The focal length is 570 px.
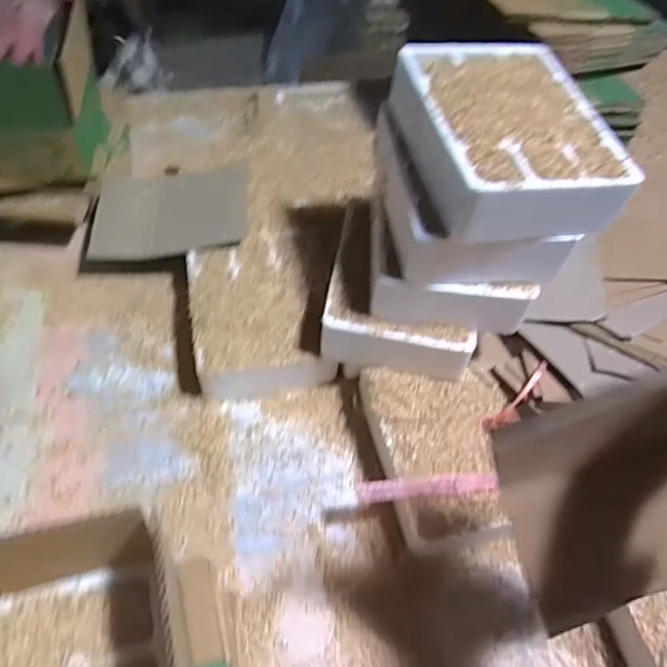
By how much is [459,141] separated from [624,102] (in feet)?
1.975

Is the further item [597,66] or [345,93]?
[345,93]

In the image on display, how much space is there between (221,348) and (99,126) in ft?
1.497

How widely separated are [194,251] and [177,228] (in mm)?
64

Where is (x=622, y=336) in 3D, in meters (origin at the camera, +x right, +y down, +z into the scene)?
(0.368, 0.004, 0.721)

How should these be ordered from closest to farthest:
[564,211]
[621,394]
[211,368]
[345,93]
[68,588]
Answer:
[621,394], [68,588], [564,211], [211,368], [345,93]

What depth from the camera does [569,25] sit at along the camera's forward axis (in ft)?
2.772

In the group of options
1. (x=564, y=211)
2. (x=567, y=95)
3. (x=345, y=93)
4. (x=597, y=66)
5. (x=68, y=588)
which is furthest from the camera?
(x=345, y=93)

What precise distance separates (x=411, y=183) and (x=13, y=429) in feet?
1.882

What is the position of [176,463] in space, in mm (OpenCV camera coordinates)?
(-195, 161, 703)

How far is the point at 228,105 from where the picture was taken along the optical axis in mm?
1201

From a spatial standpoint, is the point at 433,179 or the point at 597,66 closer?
the point at 433,179

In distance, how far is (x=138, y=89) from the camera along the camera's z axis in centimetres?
117.3

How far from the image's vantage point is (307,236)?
0.872m

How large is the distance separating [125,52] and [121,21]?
5.5cm

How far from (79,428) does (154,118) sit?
696 mm

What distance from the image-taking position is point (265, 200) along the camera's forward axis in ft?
3.008

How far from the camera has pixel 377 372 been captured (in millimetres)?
714

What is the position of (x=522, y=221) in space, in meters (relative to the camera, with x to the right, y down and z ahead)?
(0.188, -0.112, 0.563)

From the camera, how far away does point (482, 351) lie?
76.3cm

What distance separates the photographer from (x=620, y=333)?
0.722 m

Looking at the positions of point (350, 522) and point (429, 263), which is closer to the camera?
point (429, 263)

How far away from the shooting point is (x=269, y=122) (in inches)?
45.71
